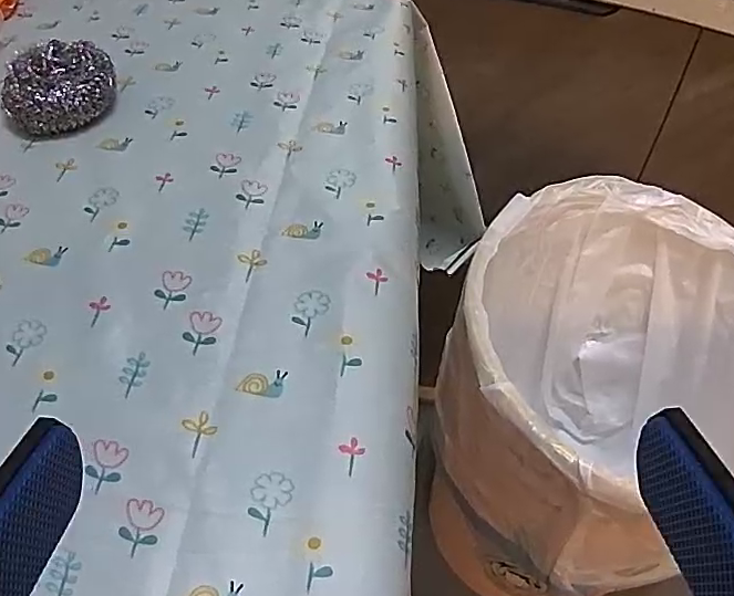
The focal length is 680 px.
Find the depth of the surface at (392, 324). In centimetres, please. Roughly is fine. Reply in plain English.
The distance from the camera to the surface at (392, 324) comes out to 32 centimetres.
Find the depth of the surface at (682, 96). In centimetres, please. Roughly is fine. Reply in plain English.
The distance from the camera to the surface at (682, 96) comes out to 67 centimetres.
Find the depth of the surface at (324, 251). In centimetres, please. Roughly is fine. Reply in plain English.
The distance from the camera to the surface at (324, 251) comes out to 35 centimetres.
